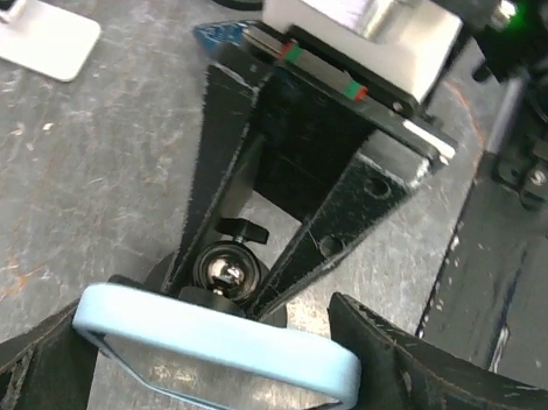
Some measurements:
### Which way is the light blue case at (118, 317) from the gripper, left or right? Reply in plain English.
The answer is left.

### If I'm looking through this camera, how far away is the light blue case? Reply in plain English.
It's roughly 113 mm from the lens.

